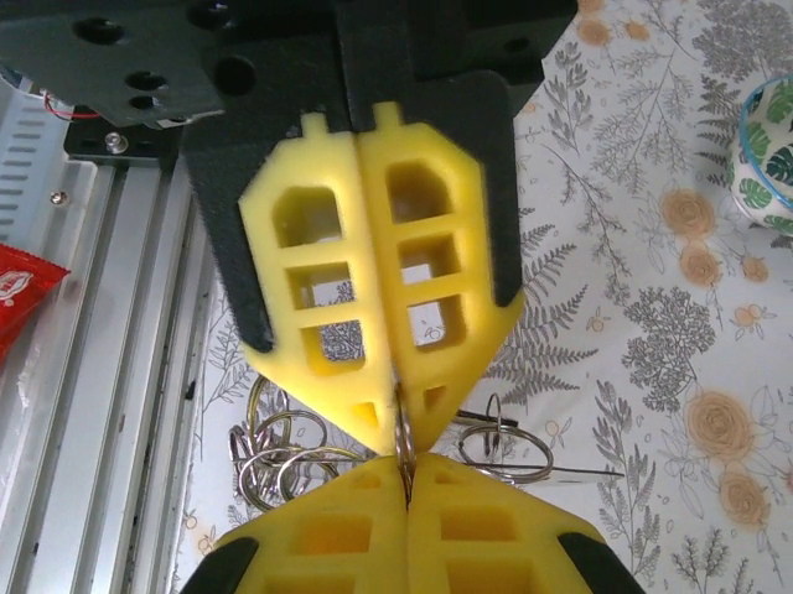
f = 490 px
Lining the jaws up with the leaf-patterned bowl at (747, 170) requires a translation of 22.0 cm to the right and 1.7 cm up.
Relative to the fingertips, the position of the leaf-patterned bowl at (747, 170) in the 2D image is higher.
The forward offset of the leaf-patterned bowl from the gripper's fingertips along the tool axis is 23.6 cm.
